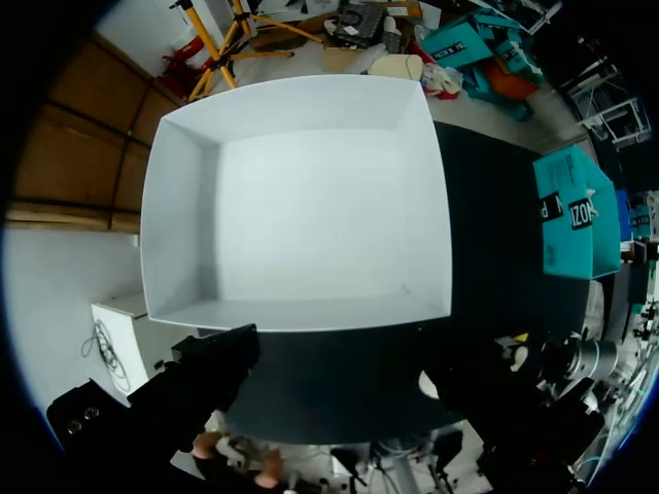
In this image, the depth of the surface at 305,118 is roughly 0.30 metres.
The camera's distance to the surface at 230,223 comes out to 0.34 metres.
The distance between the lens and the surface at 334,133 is 0.34 metres.
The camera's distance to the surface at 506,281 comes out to 0.35 metres.
